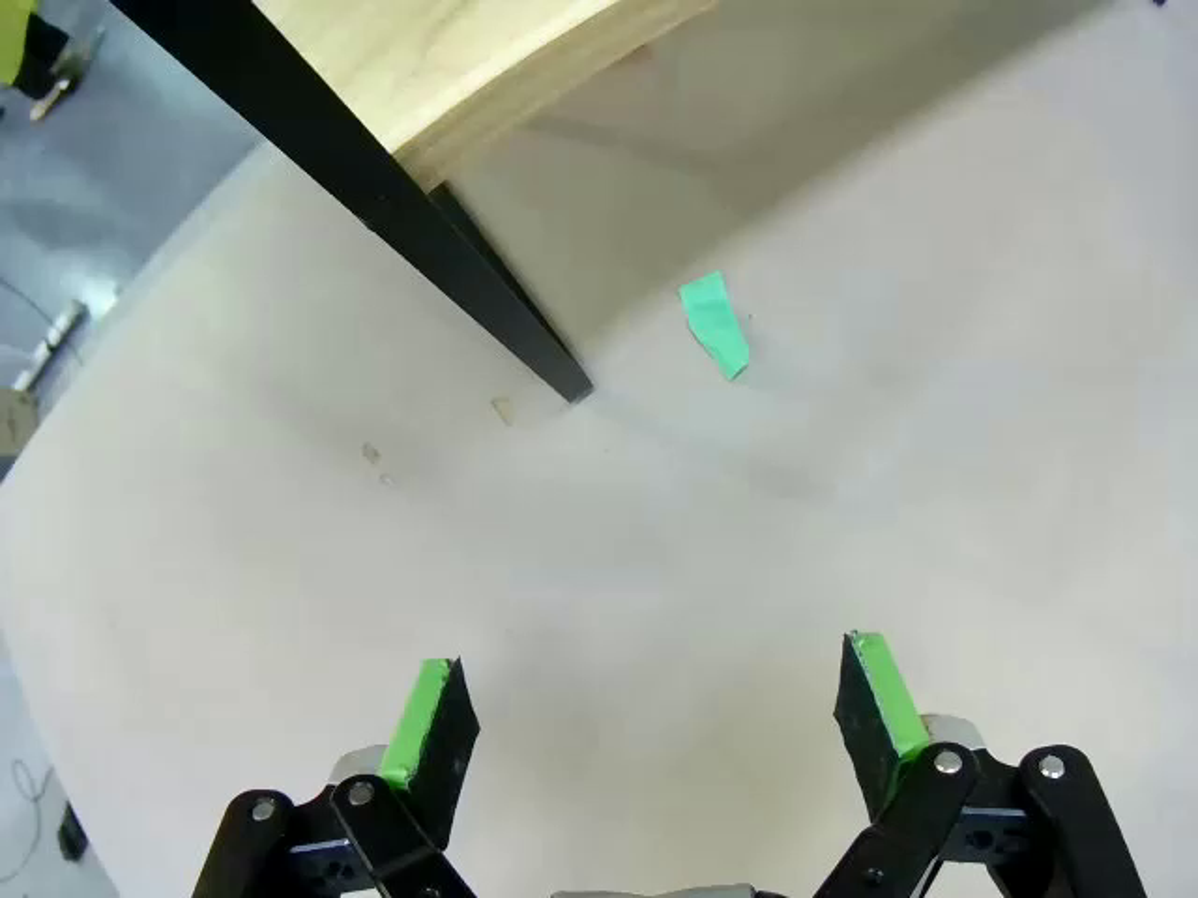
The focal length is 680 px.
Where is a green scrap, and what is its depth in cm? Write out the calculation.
Pixel: (712, 324)
Opposite edges: (693, 336), (739, 320)
Apparent size = √((739 - 693)² + (336 - 320)²) = 49 px
Real size ≈ 1.8 cm
Depth = focal length × real size / apparent size = 680 × 1.8 / 49 = 25.0 cm
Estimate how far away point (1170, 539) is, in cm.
20.1
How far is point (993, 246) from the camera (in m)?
0.229
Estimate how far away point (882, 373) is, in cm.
23.3
